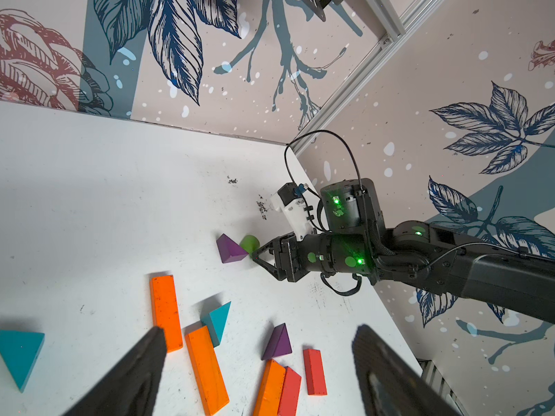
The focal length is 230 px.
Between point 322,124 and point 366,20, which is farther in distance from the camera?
point 322,124

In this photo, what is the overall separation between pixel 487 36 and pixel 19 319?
2.977 ft

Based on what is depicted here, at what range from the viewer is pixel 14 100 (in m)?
0.33

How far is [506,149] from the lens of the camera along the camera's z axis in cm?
53.1

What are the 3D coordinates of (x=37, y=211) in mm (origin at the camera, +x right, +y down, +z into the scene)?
(-301, 4, 267)

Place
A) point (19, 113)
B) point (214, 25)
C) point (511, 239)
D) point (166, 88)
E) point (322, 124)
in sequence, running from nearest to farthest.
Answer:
point (19, 113), point (214, 25), point (166, 88), point (511, 239), point (322, 124)

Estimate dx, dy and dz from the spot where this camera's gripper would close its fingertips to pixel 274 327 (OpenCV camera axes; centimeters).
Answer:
(0.0, 14.4, 31.3)

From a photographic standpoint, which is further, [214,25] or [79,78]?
[214,25]

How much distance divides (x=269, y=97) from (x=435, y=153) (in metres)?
0.45

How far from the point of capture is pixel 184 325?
1.031 ft

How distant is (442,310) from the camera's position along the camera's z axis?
2.118 ft

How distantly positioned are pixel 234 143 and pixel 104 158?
0.33m

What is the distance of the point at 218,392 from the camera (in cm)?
28.9

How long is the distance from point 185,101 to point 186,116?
0.130ft

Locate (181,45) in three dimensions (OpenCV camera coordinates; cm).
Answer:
(-17.9, -28.3, 41.6)

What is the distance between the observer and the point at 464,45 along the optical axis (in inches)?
22.33

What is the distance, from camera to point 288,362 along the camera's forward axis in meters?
0.39

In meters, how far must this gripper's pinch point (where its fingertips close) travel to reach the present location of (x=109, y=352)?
0.26

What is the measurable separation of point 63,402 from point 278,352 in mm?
257

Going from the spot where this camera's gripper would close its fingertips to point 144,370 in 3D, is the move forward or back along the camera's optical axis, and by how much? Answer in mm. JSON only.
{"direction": "back", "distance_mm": 21}

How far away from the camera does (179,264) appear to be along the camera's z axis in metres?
0.35

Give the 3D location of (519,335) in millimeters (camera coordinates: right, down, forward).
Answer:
(523, 260, 558)

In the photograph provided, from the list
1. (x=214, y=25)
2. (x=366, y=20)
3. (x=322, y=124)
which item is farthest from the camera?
(x=322, y=124)

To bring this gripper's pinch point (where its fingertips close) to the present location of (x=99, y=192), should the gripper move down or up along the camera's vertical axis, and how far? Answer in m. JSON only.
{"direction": "up", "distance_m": 0.070}

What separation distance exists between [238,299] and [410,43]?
73.7cm

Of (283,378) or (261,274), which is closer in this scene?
(283,378)

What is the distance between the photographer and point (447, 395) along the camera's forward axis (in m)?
0.64
